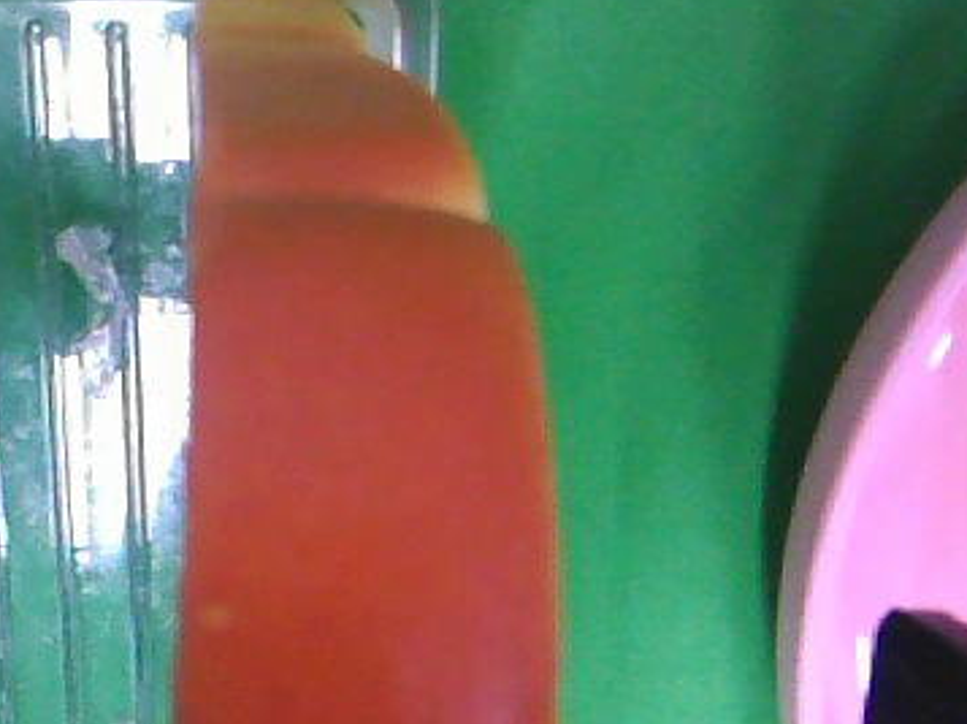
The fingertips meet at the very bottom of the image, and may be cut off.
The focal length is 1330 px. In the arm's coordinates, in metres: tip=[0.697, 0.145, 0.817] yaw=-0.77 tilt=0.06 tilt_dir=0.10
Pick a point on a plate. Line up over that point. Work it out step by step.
Plate: pixel (935, 503)
Where the gripper would land: (299, 397)
Offset right in the image ≈ 0.095 m
Offset up in the image ≈ -0.013 m
Image right, in the arm's axes = (cos(yaw), sin(yaw)) = (cos(-0.77), sin(-0.77)) = (0.718, -0.696)
Image up, in the arm's axes = (-sin(yaw), cos(yaw)) = (0.696, 0.718)
Move = offset right × image right + offset up × image up = 0.095 × (0.718, -0.696) + (-0.013) × (0.696, 0.718) = (0.059, -0.075) m
Goal = tip + move = (0.697, 0.145) + (0.059, -0.075) = (0.756, 0.070) m
Length of the move = √(0.059² + (-0.075)²) = 0.095 m
Lined up to begin with (within 0.02 m)? 0.095 ≥ 0.02, so no
